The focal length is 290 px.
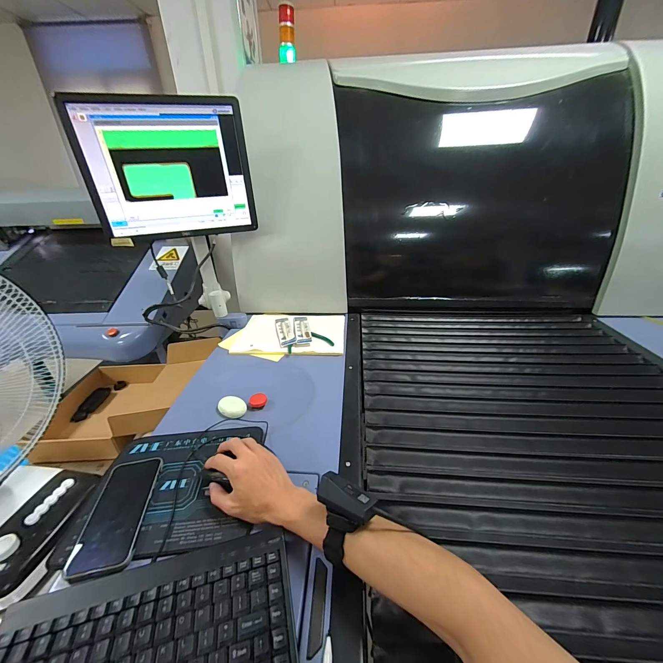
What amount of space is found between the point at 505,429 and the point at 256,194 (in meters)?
0.903

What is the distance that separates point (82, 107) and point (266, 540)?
0.924 meters

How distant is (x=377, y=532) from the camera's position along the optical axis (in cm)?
31.9

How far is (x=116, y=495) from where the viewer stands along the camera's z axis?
0.442 m

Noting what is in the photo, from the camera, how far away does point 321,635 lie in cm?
30.8

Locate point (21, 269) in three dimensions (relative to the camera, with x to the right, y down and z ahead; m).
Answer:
(-1.769, -0.353, 1.672)

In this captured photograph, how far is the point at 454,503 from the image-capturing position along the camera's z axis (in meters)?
0.439

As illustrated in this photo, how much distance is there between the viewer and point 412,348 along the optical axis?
33.42 inches

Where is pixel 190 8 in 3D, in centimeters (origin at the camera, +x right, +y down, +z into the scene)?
(-66.6, -152.6, 138.4)

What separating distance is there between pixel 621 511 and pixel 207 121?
3.623ft

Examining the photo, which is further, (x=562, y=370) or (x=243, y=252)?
(x=243, y=252)

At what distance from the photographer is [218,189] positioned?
78.3 cm

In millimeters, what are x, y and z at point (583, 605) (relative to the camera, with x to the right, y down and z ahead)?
(290, 314, 337)

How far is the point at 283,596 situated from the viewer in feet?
1.051

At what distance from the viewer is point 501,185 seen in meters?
0.973

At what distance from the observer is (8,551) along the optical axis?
59.4 cm

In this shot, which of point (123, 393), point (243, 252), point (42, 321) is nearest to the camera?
point (42, 321)

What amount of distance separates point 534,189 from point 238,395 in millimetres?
1045

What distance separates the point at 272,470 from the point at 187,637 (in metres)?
0.179

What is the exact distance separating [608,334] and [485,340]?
1.155 feet

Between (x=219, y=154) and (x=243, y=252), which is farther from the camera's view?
(x=243, y=252)

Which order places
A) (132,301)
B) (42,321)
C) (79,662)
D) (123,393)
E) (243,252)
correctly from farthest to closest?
(132,301)
(123,393)
(243,252)
(42,321)
(79,662)

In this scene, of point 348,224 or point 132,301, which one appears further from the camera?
point 132,301
